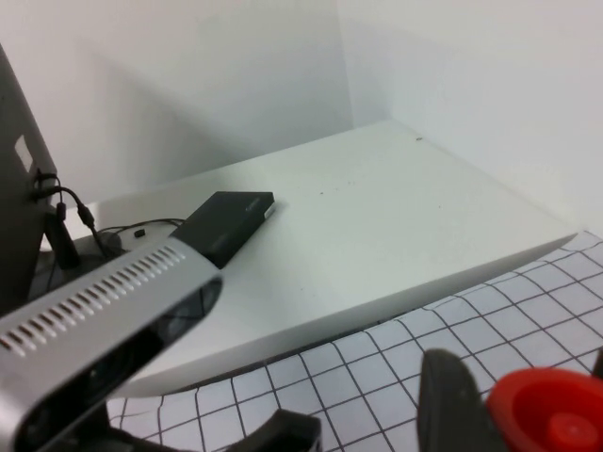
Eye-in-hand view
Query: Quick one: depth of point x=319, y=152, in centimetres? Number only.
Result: 111.8
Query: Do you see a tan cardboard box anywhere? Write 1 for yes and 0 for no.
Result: 0
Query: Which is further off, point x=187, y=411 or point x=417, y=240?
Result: point x=417, y=240
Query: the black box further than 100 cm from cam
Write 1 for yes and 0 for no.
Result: 0
